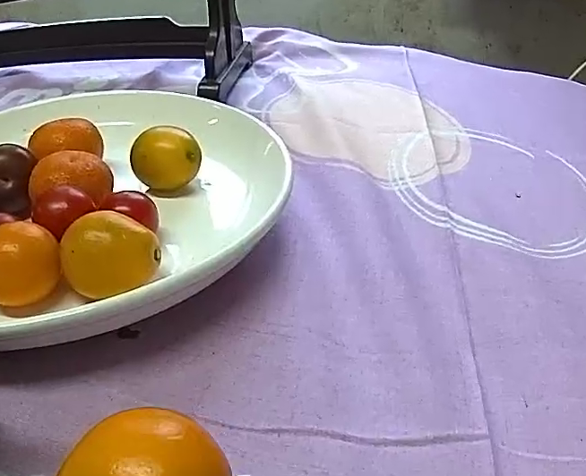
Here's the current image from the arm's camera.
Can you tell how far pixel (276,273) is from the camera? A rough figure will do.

263 millimeters

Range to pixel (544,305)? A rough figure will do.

255 millimeters

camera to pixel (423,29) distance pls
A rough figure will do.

1029 millimeters

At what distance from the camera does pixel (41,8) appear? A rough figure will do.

1065 millimeters

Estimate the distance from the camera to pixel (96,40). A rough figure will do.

475 millimeters

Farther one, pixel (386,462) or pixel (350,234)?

pixel (350,234)

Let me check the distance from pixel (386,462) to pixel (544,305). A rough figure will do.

127 millimeters

